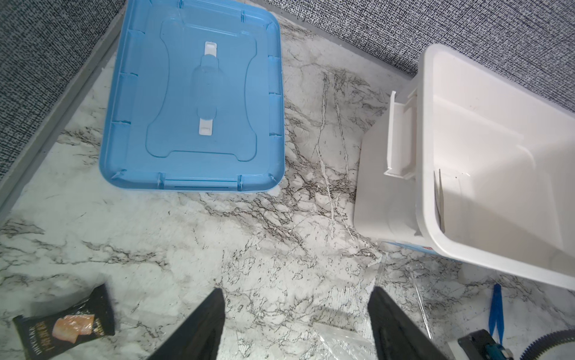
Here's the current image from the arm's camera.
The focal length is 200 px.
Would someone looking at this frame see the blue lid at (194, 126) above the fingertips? Yes.
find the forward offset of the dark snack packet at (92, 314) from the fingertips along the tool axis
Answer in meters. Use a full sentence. Counting only the direction the gripper points, the dark snack packet at (92, 314) is ahead of the jaw tips by 0.078m.
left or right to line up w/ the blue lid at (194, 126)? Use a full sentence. To line up with the blue lid at (194, 126), the gripper must shift left.
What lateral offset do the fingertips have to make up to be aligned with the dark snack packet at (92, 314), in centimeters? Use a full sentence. The left/right displacement of the dark snack packet at (92, 314) relative to the tool tip is 22.0cm left.
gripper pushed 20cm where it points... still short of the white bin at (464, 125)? Yes.
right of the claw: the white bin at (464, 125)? Yes.
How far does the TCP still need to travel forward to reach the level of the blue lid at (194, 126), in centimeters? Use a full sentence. The forward offset of the blue lid at (194, 126) from the gripper's fingertips along the tool axis is 25.5cm.
